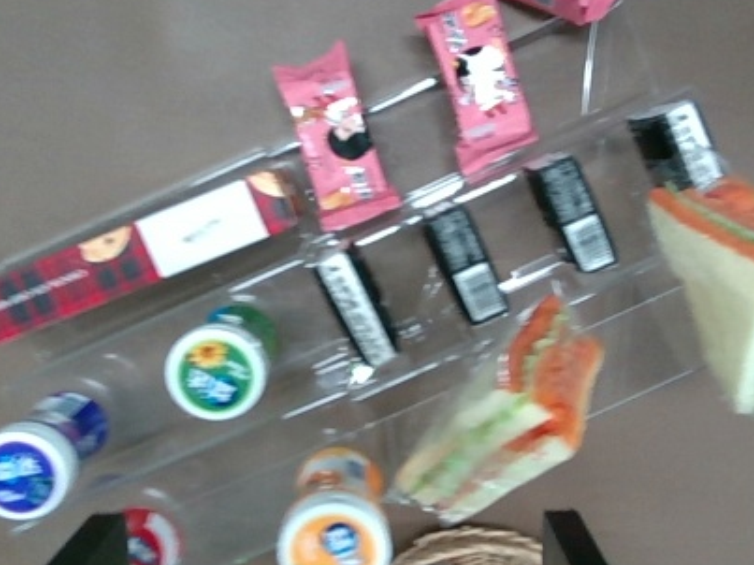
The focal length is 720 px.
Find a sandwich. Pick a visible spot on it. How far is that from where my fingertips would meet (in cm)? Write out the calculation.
Where the fingertips would meet: at (342, 519), depth ≈ 15.5 cm
Sandwich: at (515, 421), depth ≈ 33.7 cm
Ahead = object depth - fingertip depth = 33.7 - 15.5 = 18.2 cm
Right of the fingertips ≈ 6.9 cm
Down from the fingertips ≈ 1.7 cm
Total distance = sqrt(ahead^2 + right^2 + down^2) = sqrt(18.2^2 + 6.9^2 + 1.7^2) = 19.5 cm
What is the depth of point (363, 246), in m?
0.55
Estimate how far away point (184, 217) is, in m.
0.46
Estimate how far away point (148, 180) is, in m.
0.56
